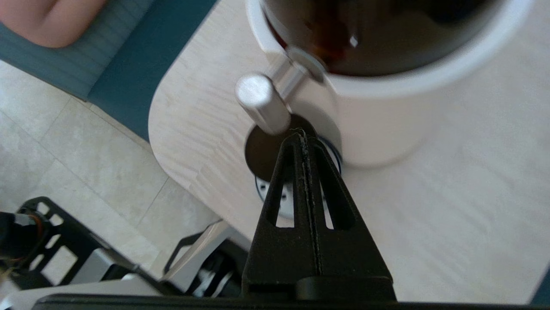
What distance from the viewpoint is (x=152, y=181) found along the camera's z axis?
4.566 feet

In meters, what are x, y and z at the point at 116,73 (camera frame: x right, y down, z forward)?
(-0.606, -0.310, 1.050)

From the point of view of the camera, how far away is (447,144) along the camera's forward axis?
377mm

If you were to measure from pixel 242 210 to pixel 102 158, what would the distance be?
4.692ft

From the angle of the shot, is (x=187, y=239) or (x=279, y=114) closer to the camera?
(x=279, y=114)

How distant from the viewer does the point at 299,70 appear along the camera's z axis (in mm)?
202

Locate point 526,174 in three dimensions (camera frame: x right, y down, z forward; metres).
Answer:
(0.307, 0.023, 0.337)

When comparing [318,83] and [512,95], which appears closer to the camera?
[318,83]

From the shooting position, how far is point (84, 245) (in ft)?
1.82

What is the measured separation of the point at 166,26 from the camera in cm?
102.9

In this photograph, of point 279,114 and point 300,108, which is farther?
point 300,108

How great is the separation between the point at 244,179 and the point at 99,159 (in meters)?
1.44

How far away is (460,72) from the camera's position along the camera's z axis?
17.8 centimetres

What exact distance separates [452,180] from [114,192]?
60.75 inches

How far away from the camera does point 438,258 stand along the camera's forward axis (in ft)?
1.11

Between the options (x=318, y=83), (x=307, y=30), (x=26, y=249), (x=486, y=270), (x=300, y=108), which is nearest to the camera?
(x=307, y=30)

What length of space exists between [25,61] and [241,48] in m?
0.82

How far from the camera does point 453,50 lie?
0.18 meters

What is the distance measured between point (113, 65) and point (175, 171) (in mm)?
823

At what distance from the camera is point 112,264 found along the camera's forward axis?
523 millimetres

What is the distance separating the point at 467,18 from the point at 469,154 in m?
0.27

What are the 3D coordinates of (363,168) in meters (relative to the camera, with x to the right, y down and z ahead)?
(0.125, 0.018, 0.398)

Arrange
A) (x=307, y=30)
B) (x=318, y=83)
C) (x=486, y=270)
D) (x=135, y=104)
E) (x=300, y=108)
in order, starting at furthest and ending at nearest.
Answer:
(x=135, y=104) → (x=486, y=270) → (x=300, y=108) → (x=318, y=83) → (x=307, y=30)
